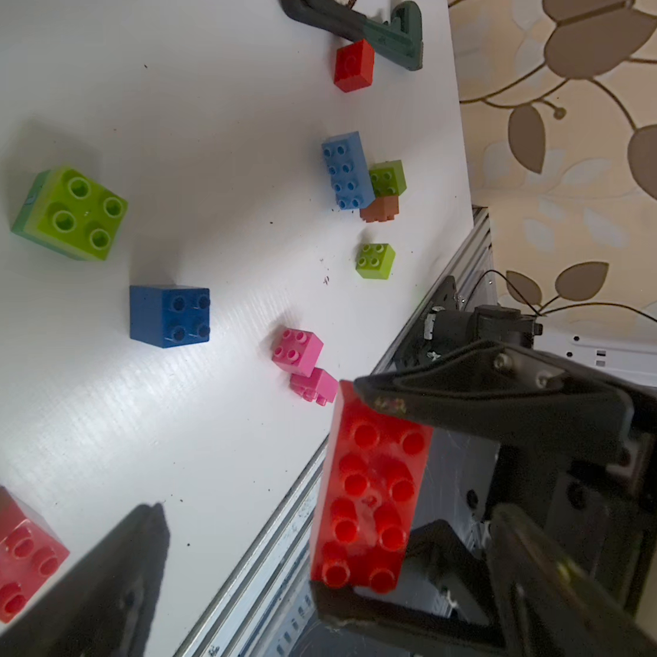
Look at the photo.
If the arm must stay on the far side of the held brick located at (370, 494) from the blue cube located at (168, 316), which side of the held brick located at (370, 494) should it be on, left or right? right
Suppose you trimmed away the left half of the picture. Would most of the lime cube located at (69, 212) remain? no
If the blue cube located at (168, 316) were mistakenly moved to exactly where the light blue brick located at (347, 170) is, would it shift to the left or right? right
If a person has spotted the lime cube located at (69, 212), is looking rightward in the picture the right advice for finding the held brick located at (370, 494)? yes
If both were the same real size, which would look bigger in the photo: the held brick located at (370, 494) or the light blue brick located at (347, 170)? the held brick
